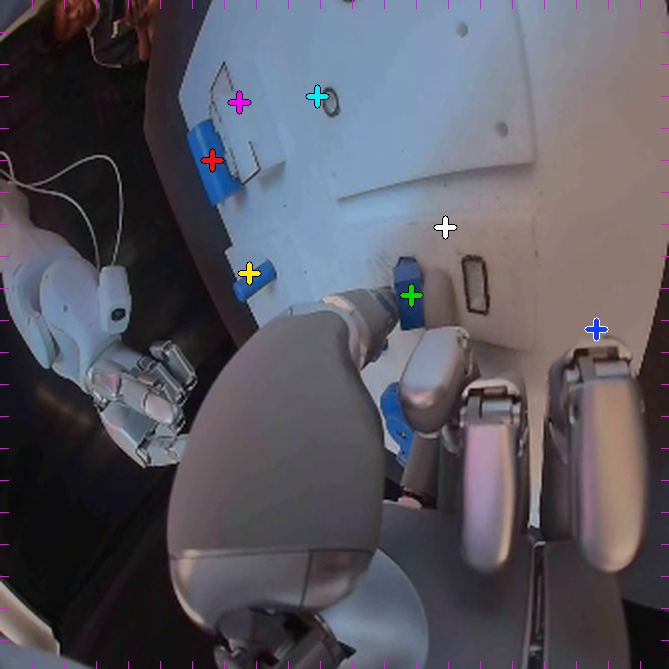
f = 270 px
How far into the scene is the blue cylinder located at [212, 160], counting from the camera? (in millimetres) 210 mm
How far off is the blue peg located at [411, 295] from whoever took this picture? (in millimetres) 135 mm
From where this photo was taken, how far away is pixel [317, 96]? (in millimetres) 130 mm
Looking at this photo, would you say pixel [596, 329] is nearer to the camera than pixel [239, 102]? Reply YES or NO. YES
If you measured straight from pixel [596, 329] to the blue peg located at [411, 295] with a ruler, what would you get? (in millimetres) 93 mm
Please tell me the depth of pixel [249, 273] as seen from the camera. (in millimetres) 235 mm
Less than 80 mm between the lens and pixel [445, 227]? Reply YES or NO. NO
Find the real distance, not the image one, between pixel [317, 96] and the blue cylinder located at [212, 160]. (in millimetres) 126 mm
